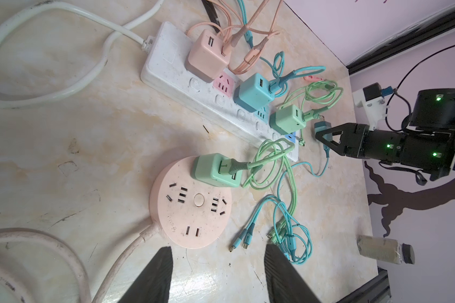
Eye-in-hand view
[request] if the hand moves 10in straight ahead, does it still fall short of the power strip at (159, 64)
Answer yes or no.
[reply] no
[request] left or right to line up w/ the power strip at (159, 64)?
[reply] For the power strip at (159, 64), it's left.
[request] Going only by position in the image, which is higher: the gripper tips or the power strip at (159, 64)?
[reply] In the image, the power strip at (159, 64) appears higher than the gripper tips.
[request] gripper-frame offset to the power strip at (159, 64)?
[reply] You'd move 2.6in left, 3.2in up and 6.7in forward.
